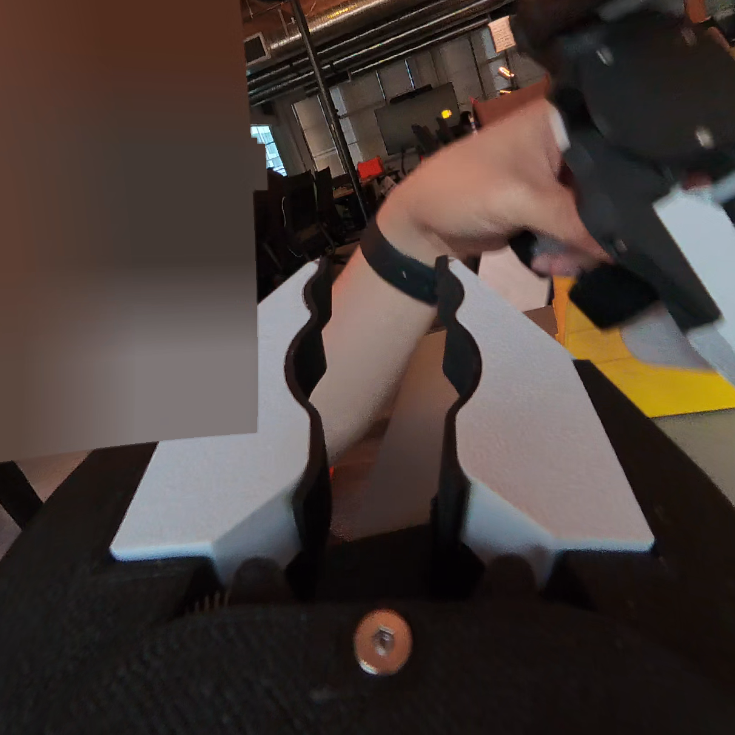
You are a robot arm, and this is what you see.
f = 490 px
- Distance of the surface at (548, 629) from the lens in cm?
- 5.5 cm
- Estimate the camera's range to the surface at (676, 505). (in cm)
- 6.9 cm
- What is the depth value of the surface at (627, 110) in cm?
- 14.1 cm
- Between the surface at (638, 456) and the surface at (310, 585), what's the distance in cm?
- 24.5 cm
